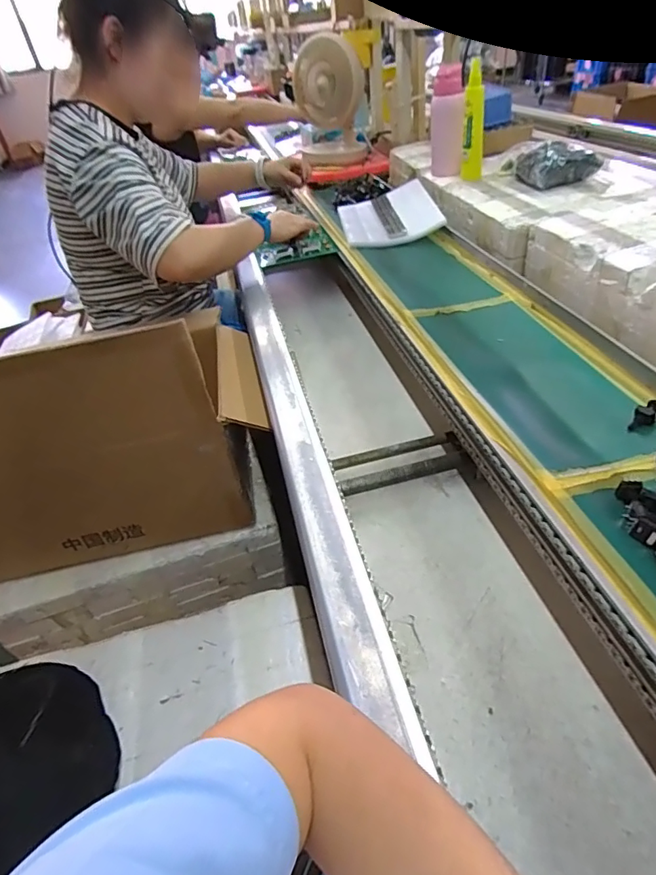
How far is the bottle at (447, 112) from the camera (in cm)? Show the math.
Opposite edges: (450, 62), (444, 177)
Physical span ≈ 25.7 cm
Apparent span = sqrt((450 - 444)^2 + (177 - 62)^2) = 115 px
Focal length ≈ 500 px
Distance = focal length * physical span / apparent span = 500 * 25.7 / 115 = 111.7 cm
